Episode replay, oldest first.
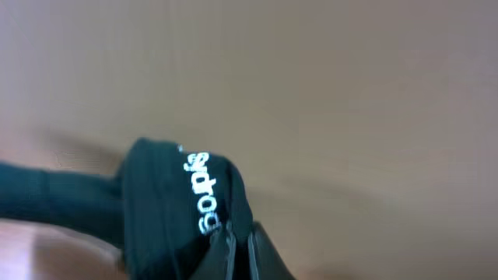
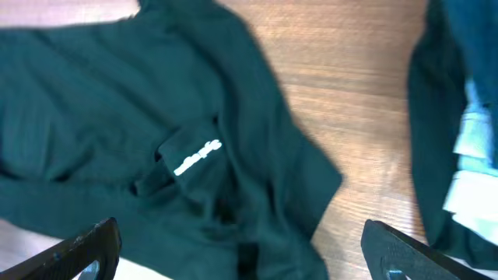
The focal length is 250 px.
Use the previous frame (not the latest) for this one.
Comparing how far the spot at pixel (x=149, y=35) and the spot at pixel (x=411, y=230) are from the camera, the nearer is the spot at pixel (x=149, y=35).
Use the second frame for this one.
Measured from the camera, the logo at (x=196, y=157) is 28.2cm away.
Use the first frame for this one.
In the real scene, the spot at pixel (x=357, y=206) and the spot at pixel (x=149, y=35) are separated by 34.0cm, point to point.
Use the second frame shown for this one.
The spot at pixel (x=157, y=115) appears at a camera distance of 31.8cm.
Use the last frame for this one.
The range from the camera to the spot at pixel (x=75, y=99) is 35.2cm.
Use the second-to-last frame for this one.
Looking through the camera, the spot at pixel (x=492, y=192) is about 27.1cm away.
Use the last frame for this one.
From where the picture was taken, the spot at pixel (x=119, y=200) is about 31.5cm away.
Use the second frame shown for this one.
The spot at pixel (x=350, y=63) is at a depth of 26.9cm.
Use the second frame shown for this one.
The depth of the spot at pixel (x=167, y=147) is 29.4cm.
